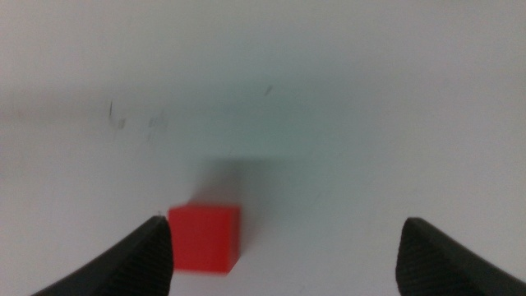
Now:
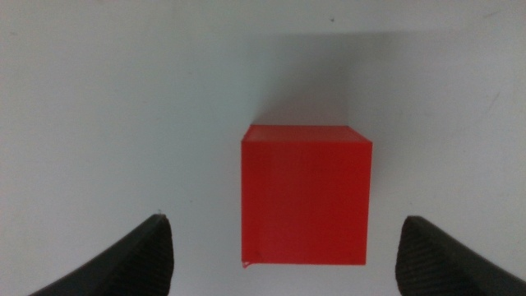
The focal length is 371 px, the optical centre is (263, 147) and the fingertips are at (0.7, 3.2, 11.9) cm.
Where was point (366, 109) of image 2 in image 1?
[249, 198]
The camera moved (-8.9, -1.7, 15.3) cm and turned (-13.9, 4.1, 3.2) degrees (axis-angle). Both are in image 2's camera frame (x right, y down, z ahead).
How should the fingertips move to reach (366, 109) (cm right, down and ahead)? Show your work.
Match in image 1: (249, 198)
Lens distortion: small
With the camera's turn undone = (249, 198) rotated by (13.9, -4.1, -3.2) degrees = (223, 109)
Disparity in x = 223 − 366 = -143 px
Pixels from centre = 223 − 263 = -40 px
Depth = (focal length × move right − pixels from centre × move ahead) / disparity = (371 × (-8.9) − (-40) × 15.3) / (-143) = (-3301.9 − (-612)) / (-143) = -2689.9 / (-143) = 18.8 cm
Right of the camera = (x − centre x) × depth / focal length = (366 − 263) × 18.8 / 371 = 5.2 cm
Down from the camera = (y − centre y) × depth / focal length = (109 − 147) × 18.8 / 371 = -1.9 cm
From the fingertips = (right, down, depth) − fingertips = (5.2, -1.9, 18.8) − (0.7, 3.2, 11.9) = (4.5, -5.1, 6.9) cm
Would closing now pinch that exact spot? no
